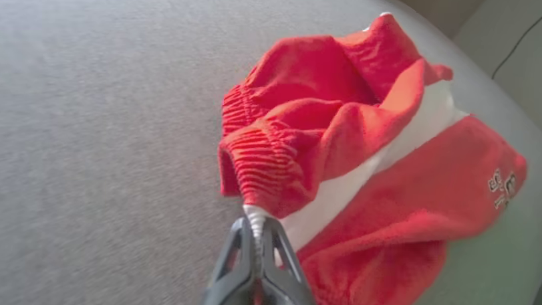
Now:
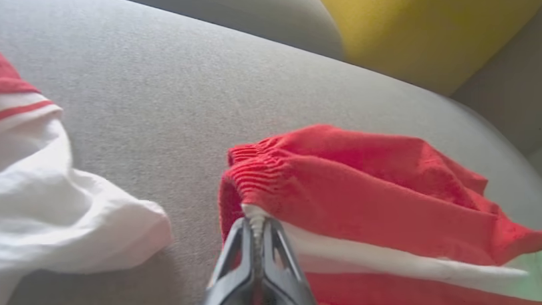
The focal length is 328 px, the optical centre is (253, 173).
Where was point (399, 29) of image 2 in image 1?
out of view
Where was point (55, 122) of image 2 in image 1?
out of view
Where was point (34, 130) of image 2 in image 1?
out of view
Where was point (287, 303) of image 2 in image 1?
on the gripper
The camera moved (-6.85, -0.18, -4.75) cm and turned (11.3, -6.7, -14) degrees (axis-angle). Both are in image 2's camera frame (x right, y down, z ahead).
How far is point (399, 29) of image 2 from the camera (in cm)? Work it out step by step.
Same point in image 1: out of view, so can't triangulate
Depth ≈ 61.5 cm
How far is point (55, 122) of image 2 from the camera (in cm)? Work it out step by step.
Same point in image 1: out of view, so can't triangulate
Depth ≈ 16.7 cm
